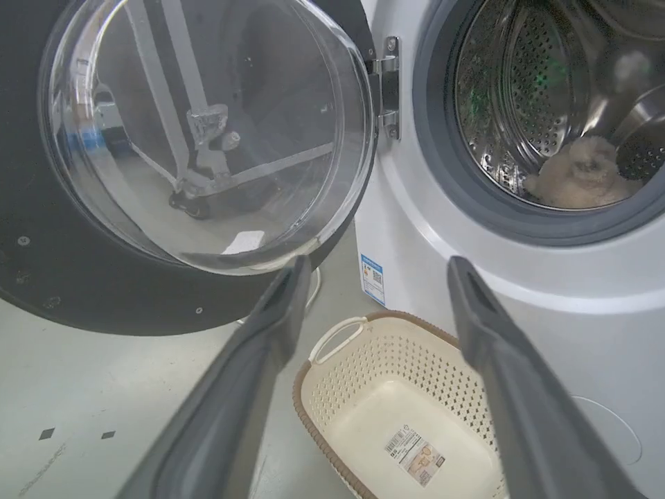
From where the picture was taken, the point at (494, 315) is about 8.0 cm away.
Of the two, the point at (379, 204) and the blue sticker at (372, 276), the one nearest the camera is the point at (379, 204).
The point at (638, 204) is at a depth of 29.2 cm.
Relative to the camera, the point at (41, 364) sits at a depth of 79.5 cm.
